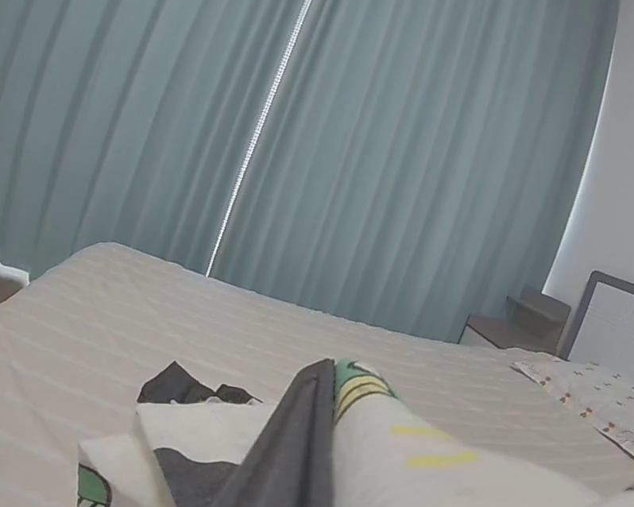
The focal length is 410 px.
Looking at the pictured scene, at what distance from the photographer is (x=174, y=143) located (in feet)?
4.988

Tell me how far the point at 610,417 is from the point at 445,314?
93.5 cm

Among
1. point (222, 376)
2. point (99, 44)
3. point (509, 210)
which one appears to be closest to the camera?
point (222, 376)

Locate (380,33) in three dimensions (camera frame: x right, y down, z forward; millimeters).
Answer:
(264, -911, 1546)

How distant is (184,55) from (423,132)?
3.436 ft

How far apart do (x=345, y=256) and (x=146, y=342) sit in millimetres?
1030

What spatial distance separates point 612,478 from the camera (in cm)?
83.7

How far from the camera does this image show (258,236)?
167.7 cm

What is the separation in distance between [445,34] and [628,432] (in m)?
1.656

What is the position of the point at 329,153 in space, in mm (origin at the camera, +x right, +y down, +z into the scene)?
(48, -402, 1641)

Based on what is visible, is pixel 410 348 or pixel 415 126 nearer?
pixel 410 348

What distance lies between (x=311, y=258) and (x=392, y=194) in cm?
43.8

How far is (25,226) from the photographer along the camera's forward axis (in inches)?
59.39

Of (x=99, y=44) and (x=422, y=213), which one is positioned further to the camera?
(x=422, y=213)

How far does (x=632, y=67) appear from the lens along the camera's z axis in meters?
1.619

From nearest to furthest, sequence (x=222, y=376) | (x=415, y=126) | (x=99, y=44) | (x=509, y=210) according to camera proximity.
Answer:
(x=222, y=376), (x=99, y=44), (x=415, y=126), (x=509, y=210)

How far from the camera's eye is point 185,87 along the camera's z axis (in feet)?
4.826

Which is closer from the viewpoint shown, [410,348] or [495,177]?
[410,348]

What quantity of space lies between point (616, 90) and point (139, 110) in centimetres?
230.3

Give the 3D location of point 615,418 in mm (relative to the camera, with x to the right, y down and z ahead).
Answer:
(875, 542, 1062)

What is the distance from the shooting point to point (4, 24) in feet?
4.183

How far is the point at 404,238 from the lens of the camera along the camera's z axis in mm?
1785

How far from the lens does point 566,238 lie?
6.355ft
